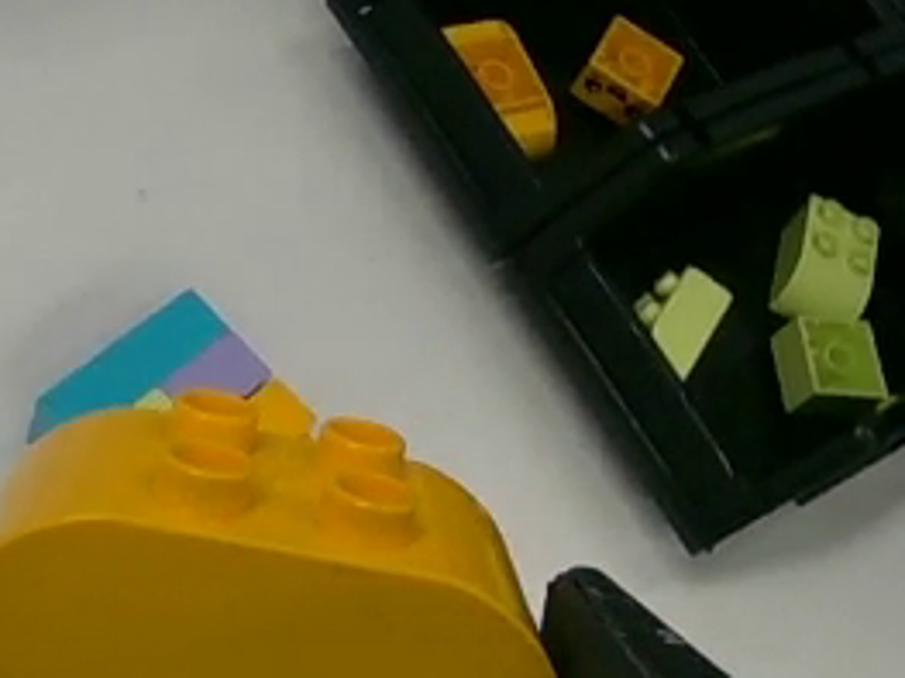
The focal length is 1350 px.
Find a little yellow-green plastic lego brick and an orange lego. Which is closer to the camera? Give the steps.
Little yellow-green plastic lego brick: at (831, 249), depth ≈ 51.1 cm
Orange lego: at (225, 655), depth ≈ 12.3 cm
Depths: 12.3 < 51.1
Answer: orange lego
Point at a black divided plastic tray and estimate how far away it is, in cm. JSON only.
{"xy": [899, 53], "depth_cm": 48.5}
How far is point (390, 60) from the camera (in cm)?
48.0
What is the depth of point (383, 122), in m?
0.510
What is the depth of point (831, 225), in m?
0.518
